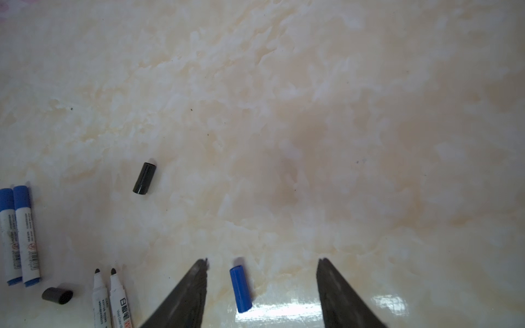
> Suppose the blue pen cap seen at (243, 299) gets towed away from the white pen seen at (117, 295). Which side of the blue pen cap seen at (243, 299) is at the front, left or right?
right
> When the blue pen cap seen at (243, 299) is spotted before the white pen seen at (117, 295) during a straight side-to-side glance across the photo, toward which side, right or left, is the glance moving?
left
